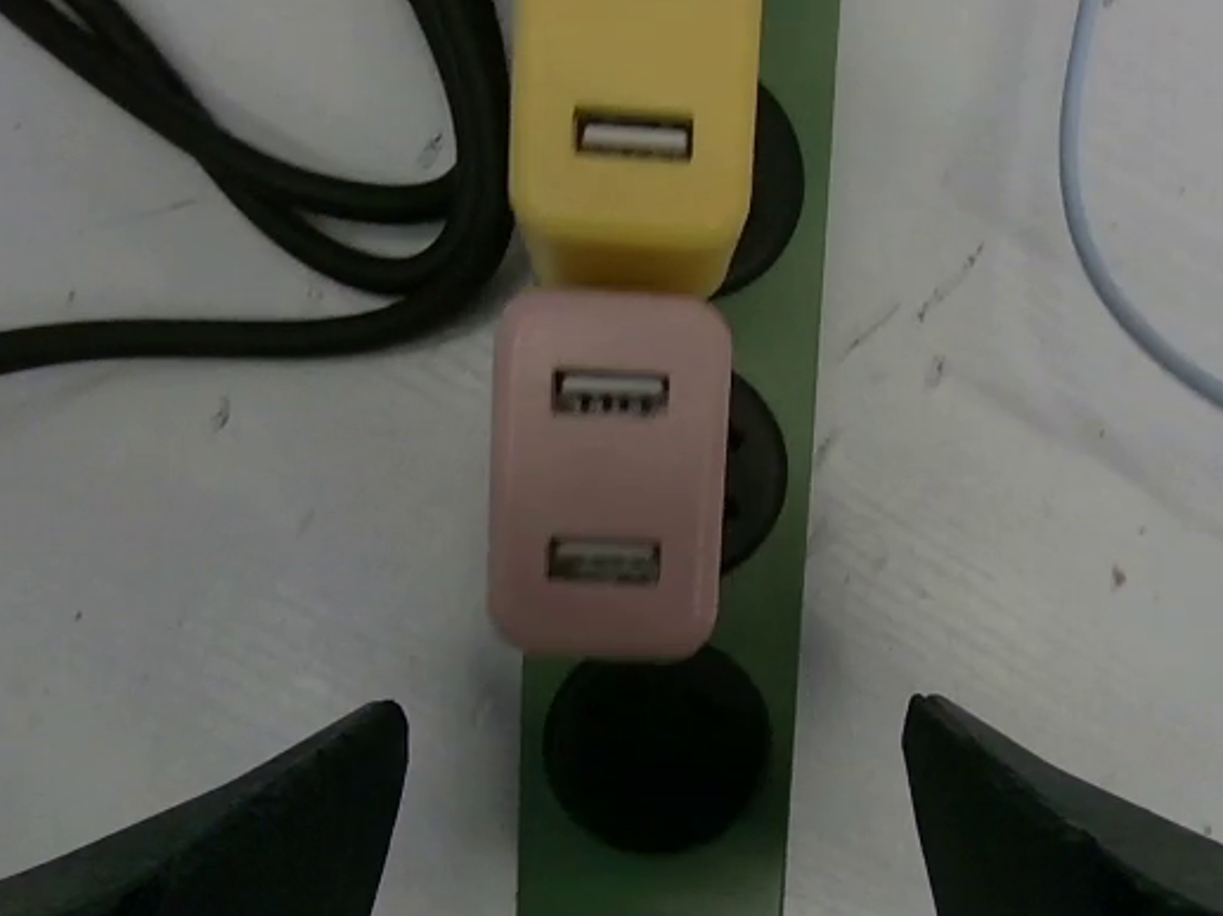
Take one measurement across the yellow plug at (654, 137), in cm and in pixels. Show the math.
Physical span ≈ 2.6 cm
Endpoints: (514, 134), (753, 140)
Span in the image = √((753 − 514)² + (140 − 134)²) = 239 px
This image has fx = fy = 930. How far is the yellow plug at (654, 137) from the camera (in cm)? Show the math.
Distance = focal length × physical span / span in the image = 930 × 2.6 / 239 = 10.1 cm
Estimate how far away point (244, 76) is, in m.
0.16
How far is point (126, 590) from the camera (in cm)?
17.1
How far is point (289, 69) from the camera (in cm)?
16.3
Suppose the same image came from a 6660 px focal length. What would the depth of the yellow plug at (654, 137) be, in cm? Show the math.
Distance = focal length × physical span / span in the image = 6660 × 2.6 / 239 = 72.5 cm
